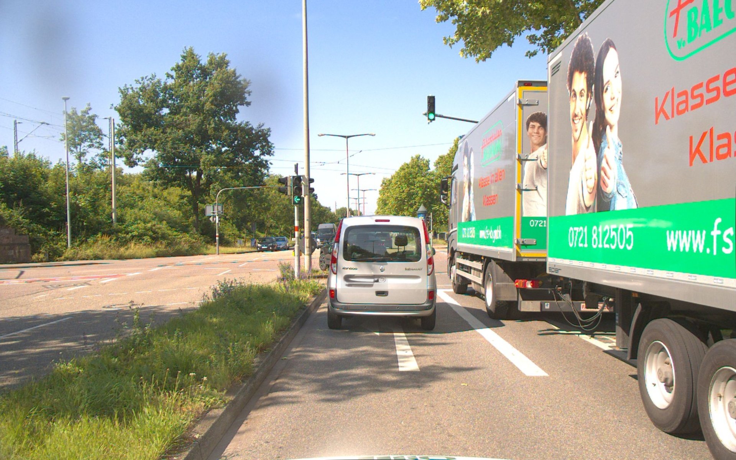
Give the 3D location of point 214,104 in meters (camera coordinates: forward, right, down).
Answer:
(66.81, -17.28, -12.53)

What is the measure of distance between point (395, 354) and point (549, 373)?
1963 millimetres

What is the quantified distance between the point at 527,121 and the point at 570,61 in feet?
7.04

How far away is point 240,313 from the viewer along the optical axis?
32.0ft

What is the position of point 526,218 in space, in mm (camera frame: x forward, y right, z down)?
(9237, 2280, -114)

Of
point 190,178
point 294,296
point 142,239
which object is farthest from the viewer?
point 190,178

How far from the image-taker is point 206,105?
65.9 metres

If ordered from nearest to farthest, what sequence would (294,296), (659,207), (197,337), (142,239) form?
(659,207) → (197,337) → (294,296) → (142,239)

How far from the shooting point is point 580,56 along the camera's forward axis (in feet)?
21.9

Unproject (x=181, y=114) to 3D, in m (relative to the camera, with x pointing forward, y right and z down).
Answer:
(70.52, -21.93, -12.10)

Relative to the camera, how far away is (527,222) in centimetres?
934

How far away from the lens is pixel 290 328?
28.4 feet

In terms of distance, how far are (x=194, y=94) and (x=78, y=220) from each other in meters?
27.4

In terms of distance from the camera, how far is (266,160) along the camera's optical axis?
7426 centimetres

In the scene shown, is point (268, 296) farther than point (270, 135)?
No

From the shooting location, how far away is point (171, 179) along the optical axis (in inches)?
2728

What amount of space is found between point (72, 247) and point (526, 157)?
1538 inches

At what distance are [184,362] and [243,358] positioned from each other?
0.55 m

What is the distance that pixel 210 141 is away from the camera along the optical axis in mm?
70506

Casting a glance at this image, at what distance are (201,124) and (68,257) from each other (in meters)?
28.9

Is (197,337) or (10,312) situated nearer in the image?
(197,337)

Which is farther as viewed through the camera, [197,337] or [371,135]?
[371,135]

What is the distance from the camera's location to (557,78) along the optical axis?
7.47 meters
